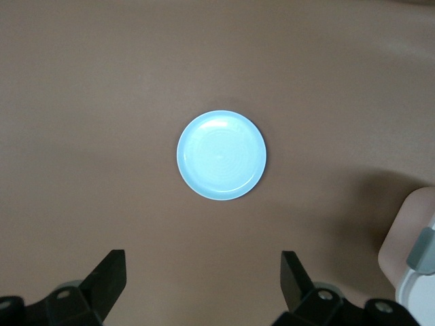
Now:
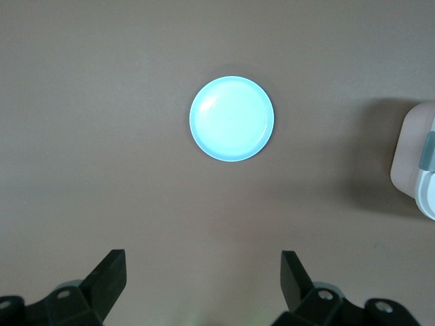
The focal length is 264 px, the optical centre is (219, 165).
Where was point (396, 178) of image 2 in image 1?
[383, 262]
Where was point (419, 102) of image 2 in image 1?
[424, 185]
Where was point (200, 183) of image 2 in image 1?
[175, 212]
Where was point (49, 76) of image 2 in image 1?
[51, 69]
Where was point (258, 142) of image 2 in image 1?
[244, 186]
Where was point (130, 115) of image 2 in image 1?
[120, 126]
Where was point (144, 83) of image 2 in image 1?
[141, 97]
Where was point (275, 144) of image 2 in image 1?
[262, 191]
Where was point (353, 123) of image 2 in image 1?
[350, 189]
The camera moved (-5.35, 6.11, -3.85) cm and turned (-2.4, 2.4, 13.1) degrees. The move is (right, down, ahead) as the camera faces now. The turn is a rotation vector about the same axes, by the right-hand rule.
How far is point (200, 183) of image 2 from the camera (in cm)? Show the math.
Same point in image 1: (175, 212)
Lens distortion: small
Corrected for the turn = (175, 212) rotated by (2.4, -2.4, -13.1) degrees = (175, 211)
Parallax in y = 211 - 183 = 28 px
Pixels from centre = 211 - 165 = 46 px
Depth = (focal length × move down - pixels from centre × move ahead) / parallax = (264 × 6.11 - 46 × (-3.85)) / 28 = (1613.04 - (-177.1)) / 28 = 1790.14 / 28 = 63.9 cm
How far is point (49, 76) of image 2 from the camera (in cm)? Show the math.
Same point in image 1: (51, 69)
Lens distortion: small
Corrected for the turn = (51, 69) rotated by (2.4, -2.4, -13.1) degrees = (13, 97)
Parallax in x = 13 - 49 = -36 px
Pixels from centre = 13 - 219 = -206 px
Depth = (focal length × move right - pixels from centre × move ahead) / parallax = (264 × (-5.35) - (-206) × (-3.85)) / (-36) = (-1412.4 - 793.1) / (-36) = -2205.5 / (-36) = 61.3 cm
